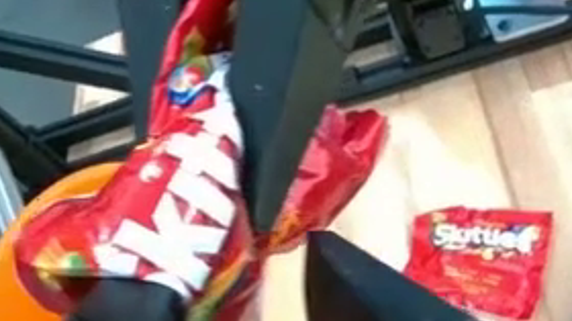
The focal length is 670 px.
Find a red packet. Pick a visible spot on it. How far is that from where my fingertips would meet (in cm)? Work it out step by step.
Where the fingertips would meet: pixel (262, 266), depth ≈ 10.9 cm
Red packet: pixel (479, 250), depth ≈ 41.4 cm
Forward = object depth - fingertip depth = 41.4 - 10.9 = 30.5 cm
Right of the fingertips ≈ 16.5 cm
Down from the fingertips ≈ 4.2 cm
Straight-line distance = sqrt(forward^2 + right^2 + down^2) = sqrt(30.5^2 + 16.5^2 + 4.2^2) = 34.9 cm
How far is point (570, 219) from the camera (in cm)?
40.6
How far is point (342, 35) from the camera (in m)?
0.111
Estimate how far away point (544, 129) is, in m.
0.443
